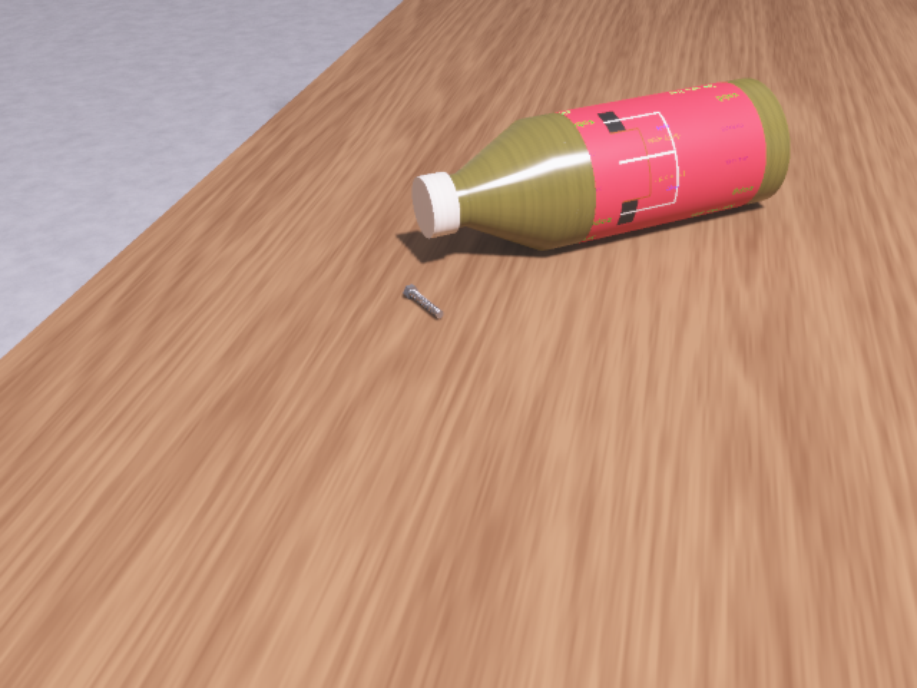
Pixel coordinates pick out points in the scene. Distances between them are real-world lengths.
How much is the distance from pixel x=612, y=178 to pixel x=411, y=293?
4.3 inches.
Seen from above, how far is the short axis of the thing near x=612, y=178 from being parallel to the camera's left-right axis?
69°.
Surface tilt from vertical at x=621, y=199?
4°.
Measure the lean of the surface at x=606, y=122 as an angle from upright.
68°.
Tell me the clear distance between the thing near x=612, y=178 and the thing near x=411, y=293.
1.0 inches.
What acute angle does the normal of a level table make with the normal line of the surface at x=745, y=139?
64°.
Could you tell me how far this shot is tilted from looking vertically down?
59°.
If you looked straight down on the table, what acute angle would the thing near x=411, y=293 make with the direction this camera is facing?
30°.
